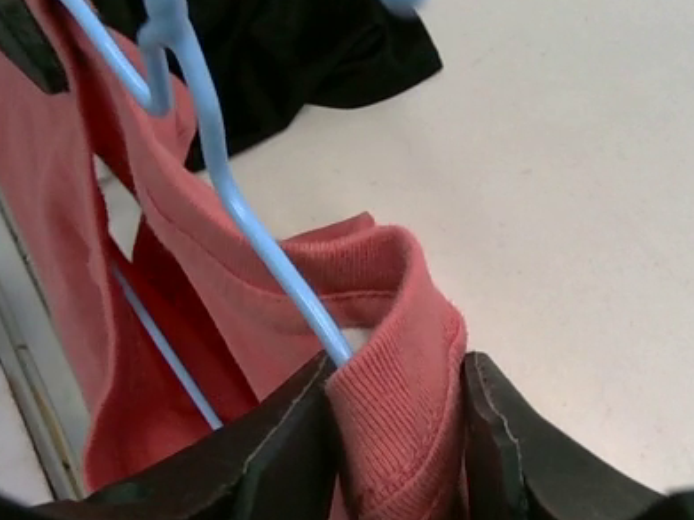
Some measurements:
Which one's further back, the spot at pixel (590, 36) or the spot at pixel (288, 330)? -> The spot at pixel (590, 36)
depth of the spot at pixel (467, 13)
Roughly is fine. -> 62 centimetres
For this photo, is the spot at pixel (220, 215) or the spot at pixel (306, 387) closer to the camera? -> The spot at pixel (306, 387)
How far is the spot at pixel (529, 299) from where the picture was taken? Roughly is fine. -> 48 centimetres
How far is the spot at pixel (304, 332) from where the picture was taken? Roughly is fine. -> 14 centimetres
